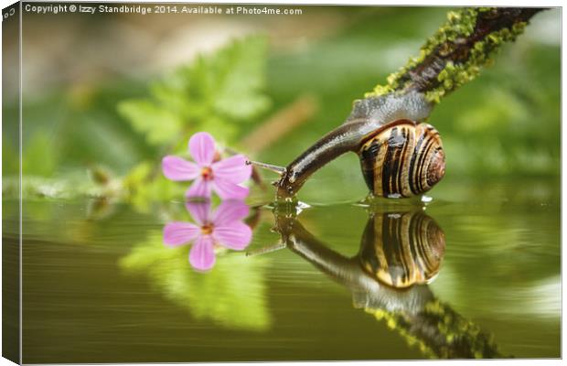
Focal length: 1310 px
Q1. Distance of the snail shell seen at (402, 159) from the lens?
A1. 12.5 inches.

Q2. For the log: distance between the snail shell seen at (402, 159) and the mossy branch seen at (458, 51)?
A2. 1.2 inches.

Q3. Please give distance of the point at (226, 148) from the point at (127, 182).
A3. 1.0 inches.

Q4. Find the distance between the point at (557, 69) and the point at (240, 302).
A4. 4.0 inches.

